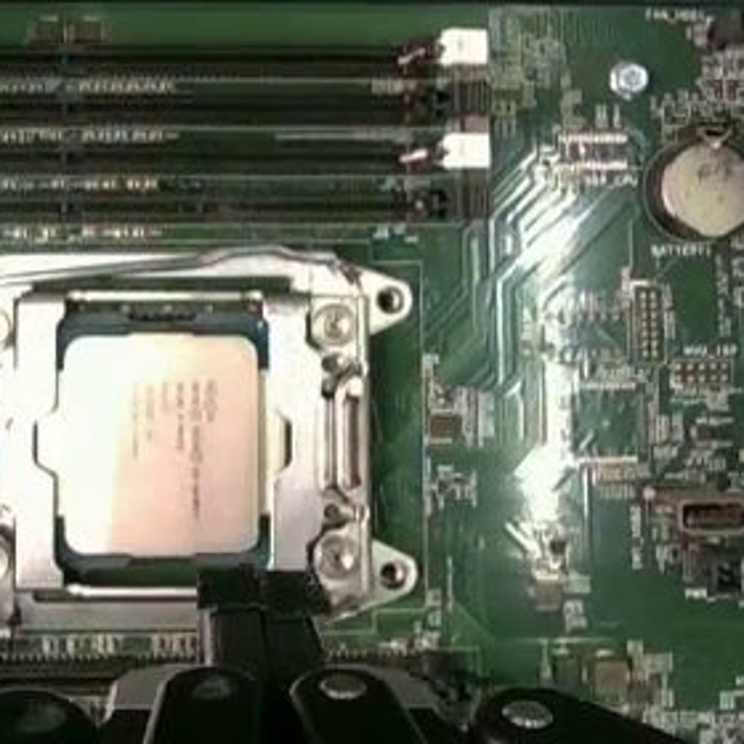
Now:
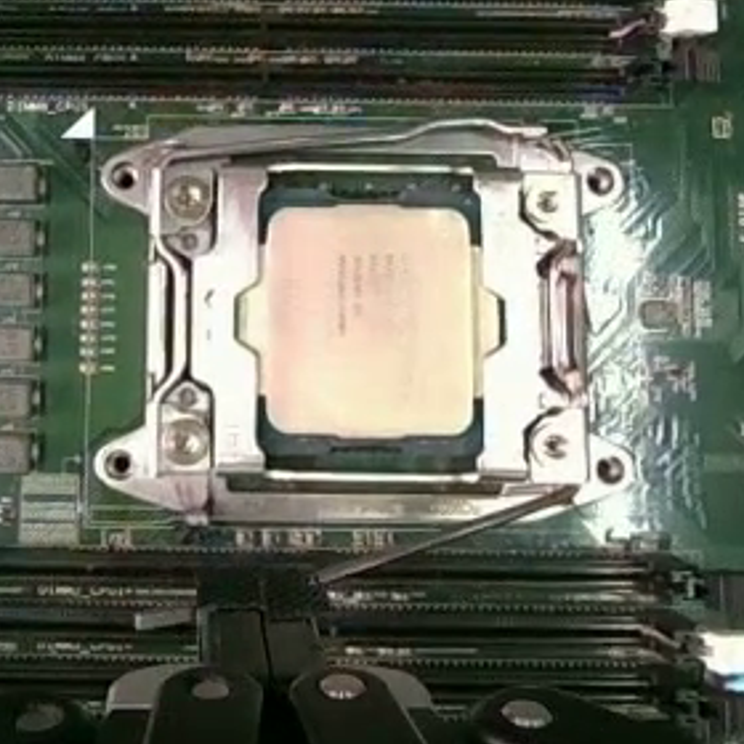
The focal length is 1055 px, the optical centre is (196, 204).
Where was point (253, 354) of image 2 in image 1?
[52, 477]
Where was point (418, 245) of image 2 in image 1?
[209, 371]
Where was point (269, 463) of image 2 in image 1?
[68, 579]
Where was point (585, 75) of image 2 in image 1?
[377, 197]
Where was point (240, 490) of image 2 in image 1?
[45, 601]
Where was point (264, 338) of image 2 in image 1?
[62, 461]
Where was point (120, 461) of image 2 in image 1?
out of view
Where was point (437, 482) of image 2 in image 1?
hidden
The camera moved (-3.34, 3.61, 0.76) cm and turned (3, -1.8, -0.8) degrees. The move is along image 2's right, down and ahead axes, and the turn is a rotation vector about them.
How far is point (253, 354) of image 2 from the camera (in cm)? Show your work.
In image 1: (52, 477)
Lens distortion: small
Corrected for the turn = (52, 477) rotated by (-3, 1.8, 0.8) degrees = (80, 534)
Disparity in y = 534 - 354 = 180 px
Pixels from centre = 534 - 204 = 330 px
Depth = (focal length * move down - pixels from centre * move ahead) / disparity = (1055 * 3.61 - 330 * 0.76) / 180 = (3808.55 - 250.8) / 180 = 3557.75 / 180 = 19.8 cm
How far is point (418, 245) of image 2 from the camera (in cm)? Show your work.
In image 1: (209, 371)
Lens distortion: small
Corrected for the turn = (209, 371) rotated by (-3, 1.8, 0.8) degrees = (240, 429)
Disparity in y = 429 - 245 = 184 px
Pixels from centre = 429 - 204 = 225 px
Depth = (focal length * move down - pixels from centre * move ahead) / disparity = (1055 * 3.61 - 225 * 0.76) / 184 = (3808.55 - 171) / 184 = 3637.55 / 184 = 19.8 cm
